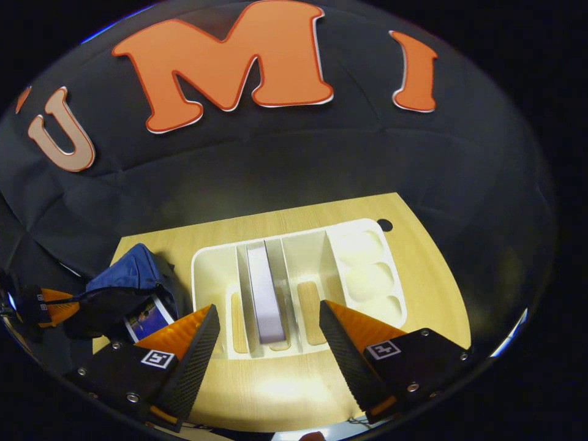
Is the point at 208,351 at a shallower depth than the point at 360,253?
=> yes
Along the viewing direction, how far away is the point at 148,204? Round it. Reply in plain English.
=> The point at 148,204 sits about 45 cm away.
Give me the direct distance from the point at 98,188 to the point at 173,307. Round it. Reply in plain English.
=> approx 42 cm
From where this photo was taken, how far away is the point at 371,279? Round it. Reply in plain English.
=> It's 30 cm away.
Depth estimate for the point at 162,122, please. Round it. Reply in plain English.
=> About 26 cm from the camera.
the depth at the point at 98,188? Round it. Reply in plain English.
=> It's about 32 cm away.
